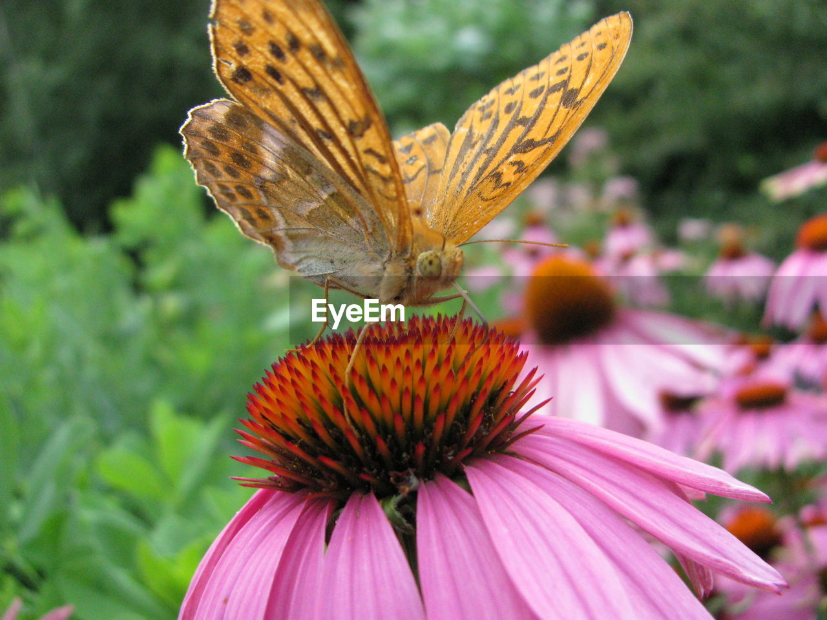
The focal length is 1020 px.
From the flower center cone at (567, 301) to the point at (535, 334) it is 1.5cm.
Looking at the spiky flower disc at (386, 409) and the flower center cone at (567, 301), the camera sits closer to the spiky flower disc.
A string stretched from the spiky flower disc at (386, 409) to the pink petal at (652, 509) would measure 3.5cm.
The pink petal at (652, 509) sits 12.0cm from the camera.
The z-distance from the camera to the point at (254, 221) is 16.7cm.
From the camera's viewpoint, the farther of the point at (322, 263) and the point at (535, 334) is the point at (535, 334).
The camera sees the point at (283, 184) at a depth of 15.9cm.
